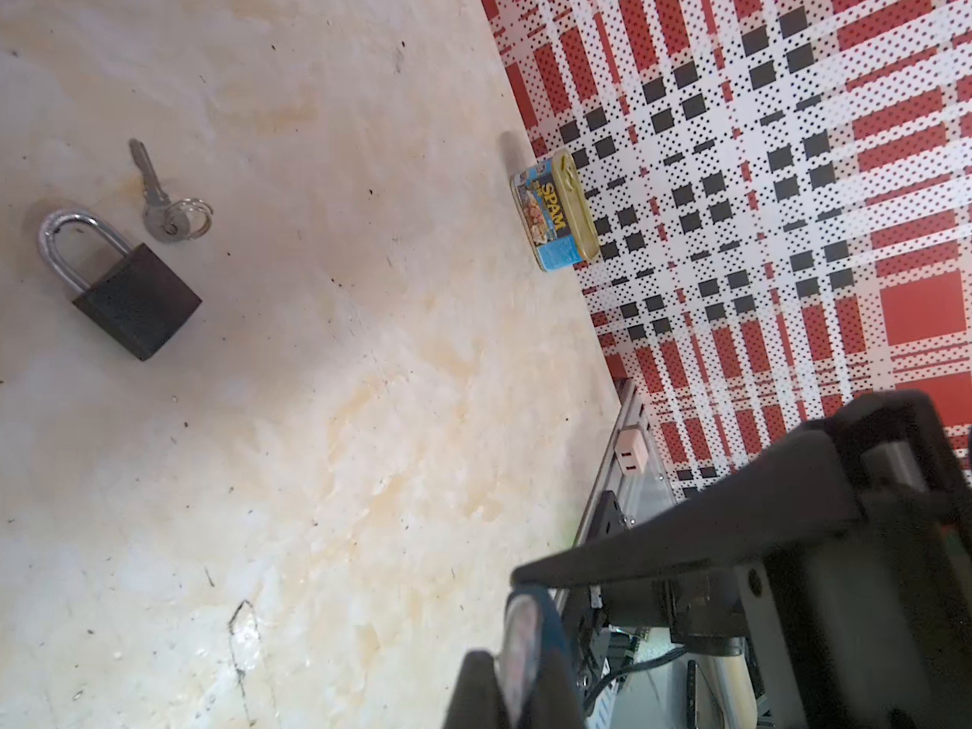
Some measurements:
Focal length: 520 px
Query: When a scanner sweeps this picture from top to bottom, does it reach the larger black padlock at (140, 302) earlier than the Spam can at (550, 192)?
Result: no
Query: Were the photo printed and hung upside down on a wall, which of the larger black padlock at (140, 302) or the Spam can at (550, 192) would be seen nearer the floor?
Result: the Spam can
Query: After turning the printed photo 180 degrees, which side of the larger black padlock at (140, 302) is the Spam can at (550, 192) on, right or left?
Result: left
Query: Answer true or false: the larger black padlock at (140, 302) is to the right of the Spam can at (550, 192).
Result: false
